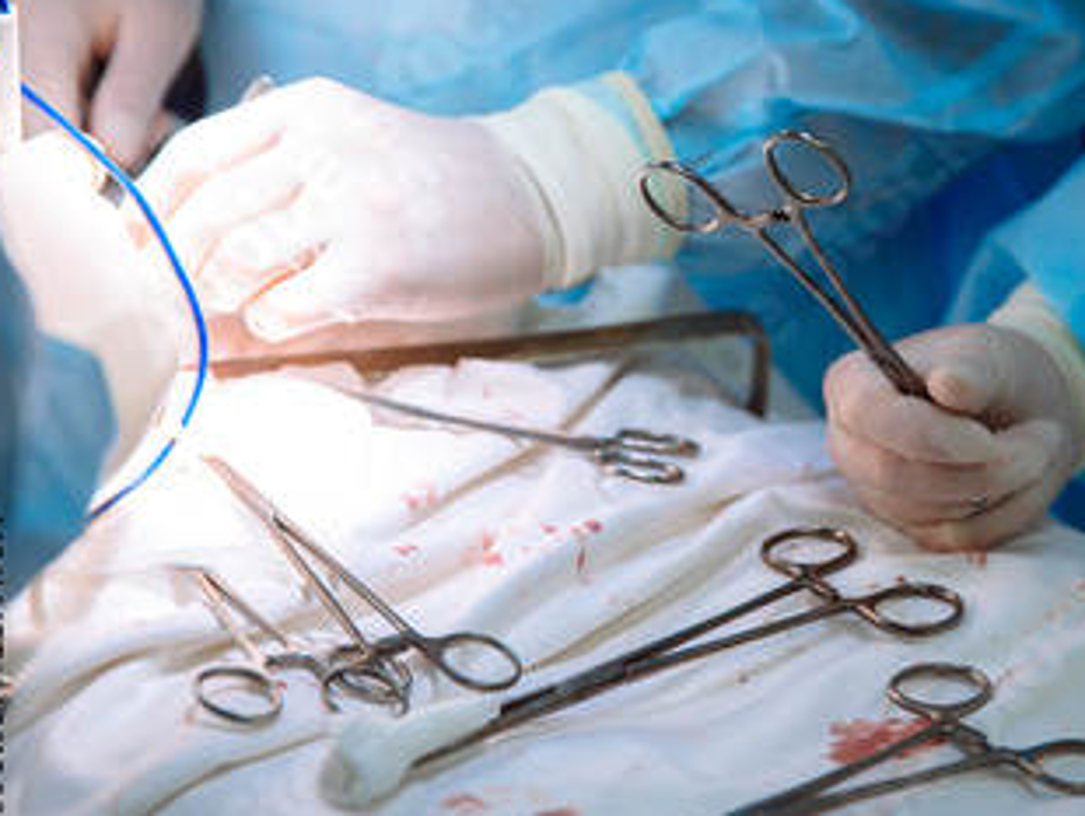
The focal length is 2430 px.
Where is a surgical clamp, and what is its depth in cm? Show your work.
Location: (684, 642)
Edges: (411, 768), (957, 593)
Size in pixels = sqrt((957 - 411)**2 + (768 - 593)**2) = 573 px
Actual size ~ 19.7 cm
Depth = focal length * actual size / size in pixels = 2430 * 19.7 / 573 = 83.5 cm
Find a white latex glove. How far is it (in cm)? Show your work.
Location: (386, 208)
Edges: (138, 229), (638, 204)
Size in pixels = sqrt((638 - 138)**2 + (229 - 204)**2) = 501 px
Actual size ~ 20.3 cm
Depth = focal length * actual size / size in pixels = 2430 * 20.3 / 501 = 98.5 cm
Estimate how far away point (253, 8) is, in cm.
116.7
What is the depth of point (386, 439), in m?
0.967
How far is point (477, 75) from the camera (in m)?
1.142
